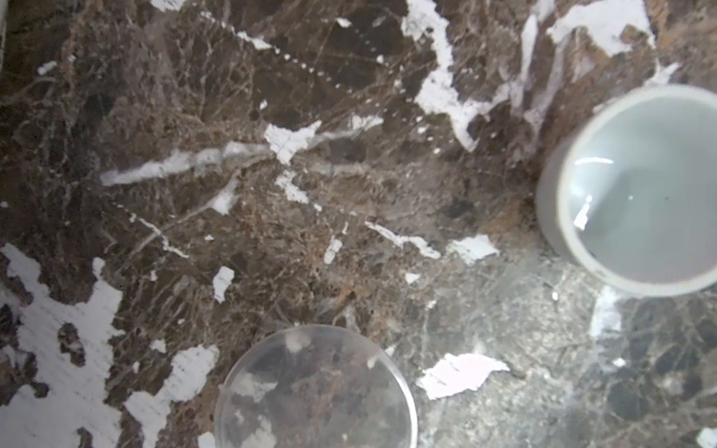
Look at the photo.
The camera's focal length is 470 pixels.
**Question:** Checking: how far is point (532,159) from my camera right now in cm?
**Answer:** 15.0 centimeters.

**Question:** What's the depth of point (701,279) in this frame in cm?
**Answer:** 11.4 centimeters.

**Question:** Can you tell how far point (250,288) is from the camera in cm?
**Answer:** 15.1 centimeters.

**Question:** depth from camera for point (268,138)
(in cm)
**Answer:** 14.9 centimeters.

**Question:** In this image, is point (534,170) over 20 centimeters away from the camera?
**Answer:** No.

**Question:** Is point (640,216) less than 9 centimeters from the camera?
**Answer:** No.

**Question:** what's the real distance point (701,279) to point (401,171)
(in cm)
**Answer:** 7.9 centimeters.

